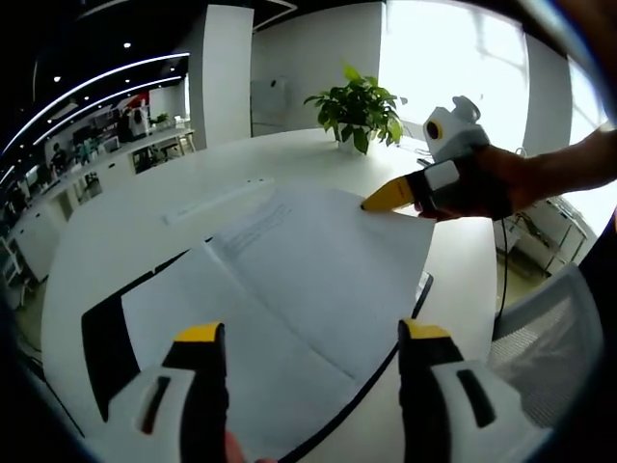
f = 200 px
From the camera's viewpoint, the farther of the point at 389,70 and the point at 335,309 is the point at 389,70.
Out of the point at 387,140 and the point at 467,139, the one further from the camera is the point at 387,140.
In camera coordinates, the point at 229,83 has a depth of 2004 mm.
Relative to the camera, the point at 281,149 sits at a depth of 800 mm.
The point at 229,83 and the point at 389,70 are 2016 mm apart.
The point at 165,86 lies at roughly 3975 mm from the camera.
